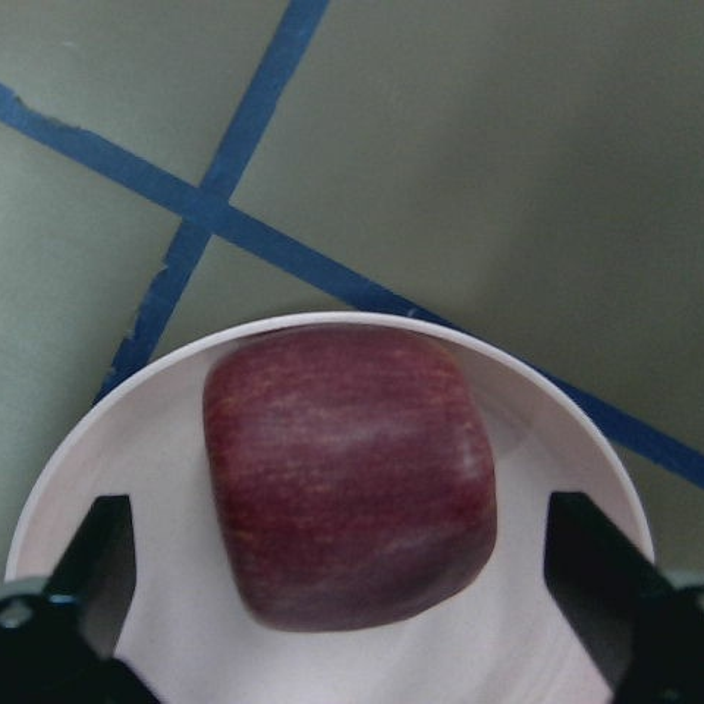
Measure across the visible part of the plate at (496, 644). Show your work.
True size ~ 17.7 cm
Opposite edges: (24, 508), (640, 508)
Apparent size = 640 - 24 = 616 px
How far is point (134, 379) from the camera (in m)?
0.19
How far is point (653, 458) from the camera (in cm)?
22.2
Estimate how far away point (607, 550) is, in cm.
11.9
